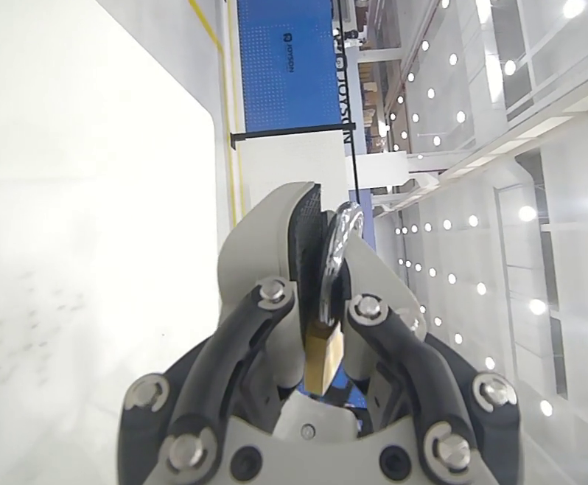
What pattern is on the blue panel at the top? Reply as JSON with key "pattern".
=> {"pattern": "dots"}
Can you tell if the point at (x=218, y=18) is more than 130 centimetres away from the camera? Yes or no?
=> Yes.
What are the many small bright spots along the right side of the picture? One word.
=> lights
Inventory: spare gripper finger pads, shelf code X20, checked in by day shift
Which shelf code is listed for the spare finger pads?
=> X20
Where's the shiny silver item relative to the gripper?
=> between its jaws
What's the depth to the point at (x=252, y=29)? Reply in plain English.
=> Around 324 centimetres.
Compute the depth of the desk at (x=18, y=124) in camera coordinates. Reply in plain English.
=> Maybe 28 centimetres.
